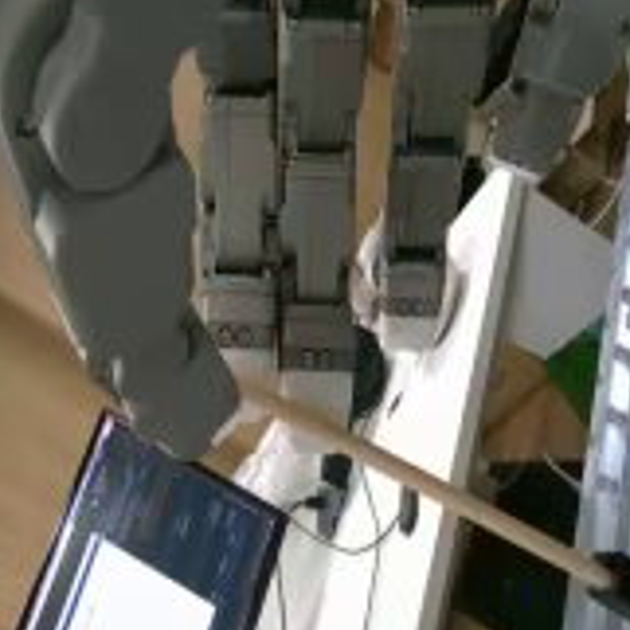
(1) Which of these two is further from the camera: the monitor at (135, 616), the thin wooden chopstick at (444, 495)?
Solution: The monitor.
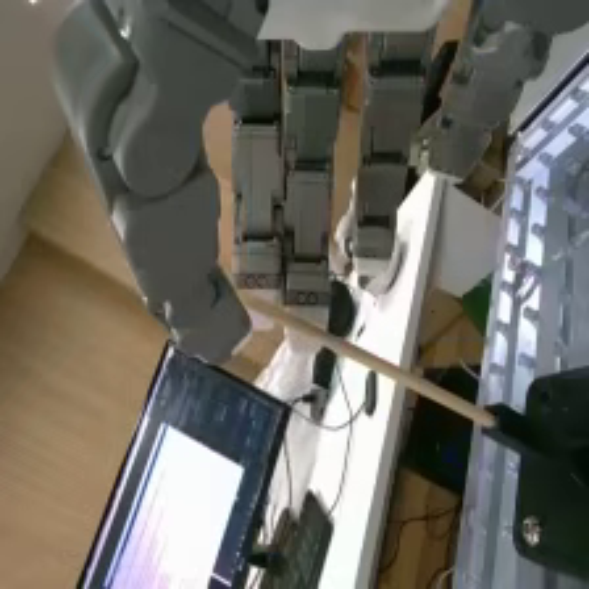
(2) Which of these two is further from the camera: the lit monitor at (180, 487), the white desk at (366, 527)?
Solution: The lit monitor.
